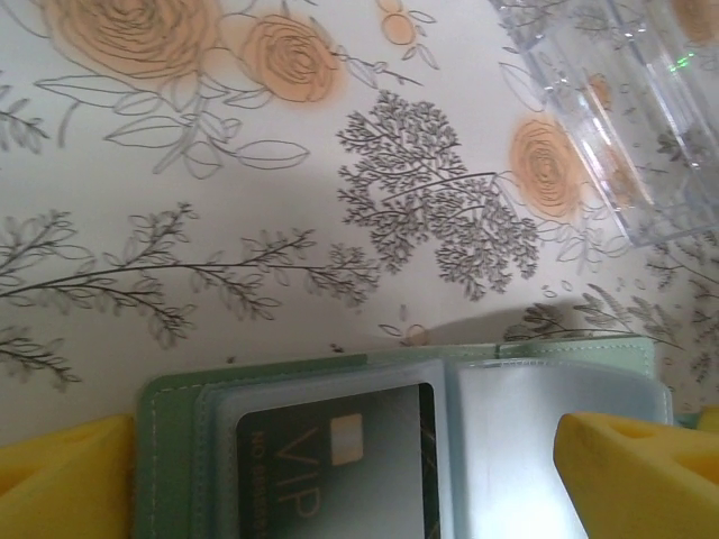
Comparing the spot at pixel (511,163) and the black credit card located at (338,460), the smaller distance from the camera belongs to the black credit card located at (338,460).
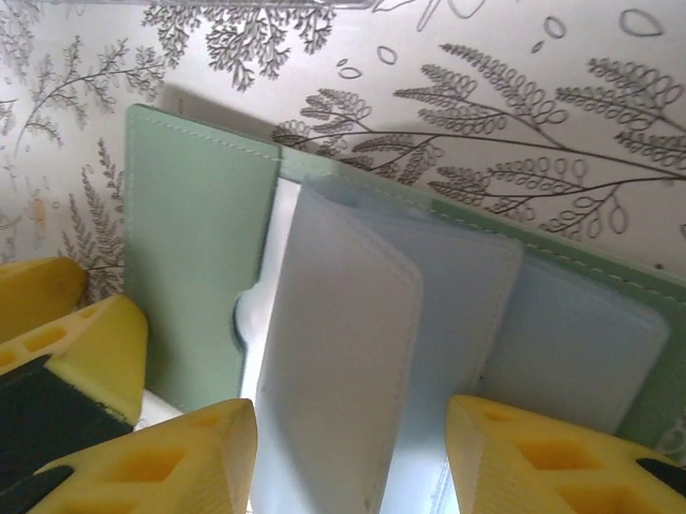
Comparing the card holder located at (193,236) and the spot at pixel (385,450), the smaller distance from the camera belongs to the spot at pixel (385,450).
